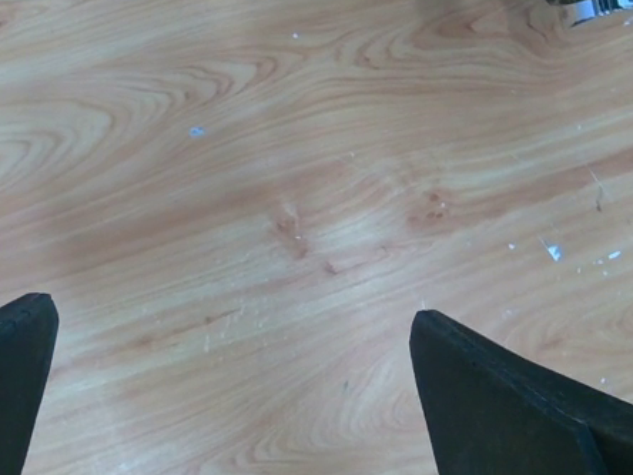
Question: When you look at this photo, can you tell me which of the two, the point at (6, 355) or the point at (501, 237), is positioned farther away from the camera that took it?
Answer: the point at (501, 237)

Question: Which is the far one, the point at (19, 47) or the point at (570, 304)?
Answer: the point at (570, 304)

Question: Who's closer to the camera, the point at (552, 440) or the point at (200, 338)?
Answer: the point at (552, 440)

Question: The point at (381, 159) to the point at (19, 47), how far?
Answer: 21.9 centimeters

